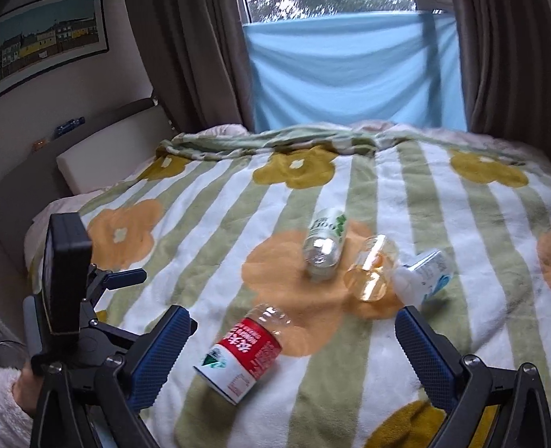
At what distance from the camera does the blanket at (470, 246) appear?
A) 1416mm B) 325mm C) 2954mm D) 679mm
B
So how far away from us is the orange-tinted cup at (370, 270) in this picture?
A) 408mm B) 291mm C) 149mm D) 208mm
B
Which one is farther, camera-wise: the white cup at (422, 274) or the light-blue cloth at (354, 71)?
A) the light-blue cloth B) the white cup
A
Of point (428, 263) and point (148, 135), is the latter farther from the camera?
A) No B) Yes
B
Point (253, 394) and point (399, 66): which of them is farther from the lens?
A) point (253, 394) B) point (399, 66)
B
How much distance separates the camera from point (484, 251)?
A) 158mm B) 305mm
B
